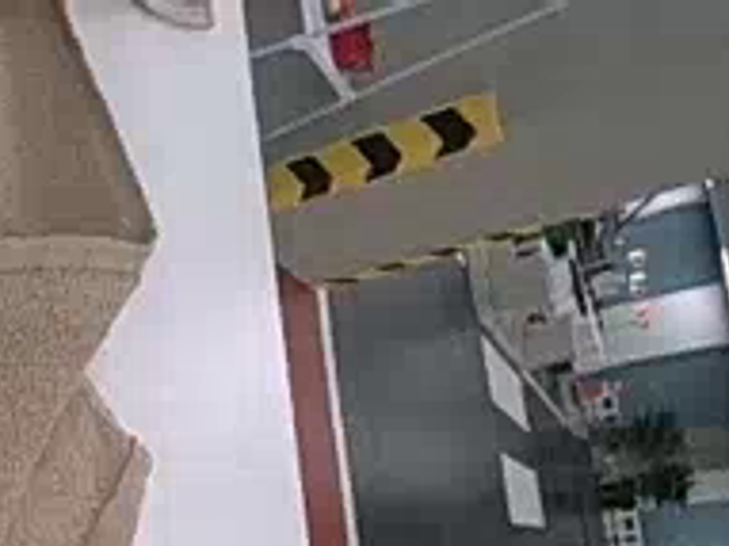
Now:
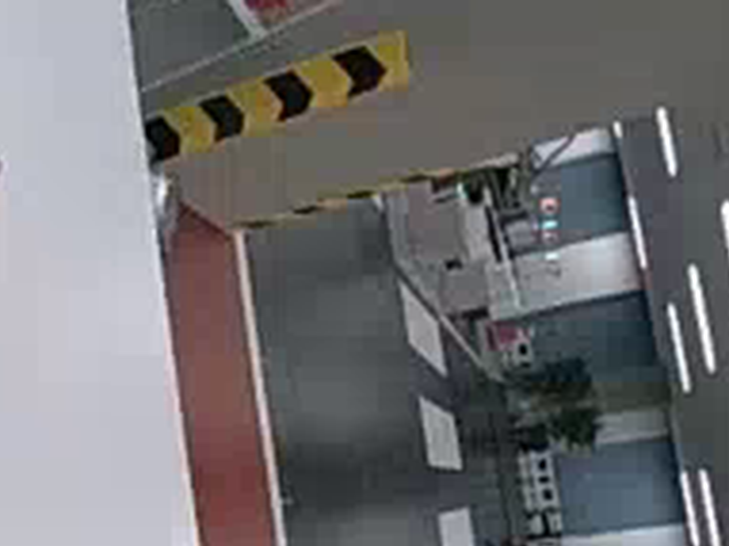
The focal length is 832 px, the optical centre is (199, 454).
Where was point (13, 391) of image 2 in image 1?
[154, 482]
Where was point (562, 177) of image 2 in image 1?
[649, 229]
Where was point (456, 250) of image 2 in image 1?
[539, 304]
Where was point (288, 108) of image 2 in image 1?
[376, 169]
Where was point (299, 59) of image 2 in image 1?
[389, 120]
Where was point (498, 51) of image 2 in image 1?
[591, 111]
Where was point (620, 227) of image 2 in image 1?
[712, 279]
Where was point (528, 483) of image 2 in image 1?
[614, 542]
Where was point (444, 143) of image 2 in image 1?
[534, 201]
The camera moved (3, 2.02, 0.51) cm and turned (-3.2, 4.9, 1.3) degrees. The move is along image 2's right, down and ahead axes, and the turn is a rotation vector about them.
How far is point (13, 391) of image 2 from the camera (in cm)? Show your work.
In image 1: (154, 482)
Lens distortion: small
With the camera's turn undone = (154, 482) rotated by (3.2, -4.9, -1.3) degrees = (82, 437)
Shift in x = 82 − 13 = 69 px
Pixels from centre = 82 − 199 = -117 px
Depth = (focal length × move right − pixels from centre × move ahead) ÷ shift = (832 × 3 − (-117) × 0.51) ÷ 69 = (2496 − (-59.67)) ÷ 69 = 2555.67 ÷ 69 = 37.0 cm
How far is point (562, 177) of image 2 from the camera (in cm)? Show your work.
In image 1: (649, 229)
Lens distortion: small
With the camera's turn undone = (649, 229) rotated by (3.2, -4.9, -1.3) degrees = (562, 180)
Shift in y = 180 − 177 = 3 px, too small to triangulate
Estimated depth ≈ 1390.3 cm
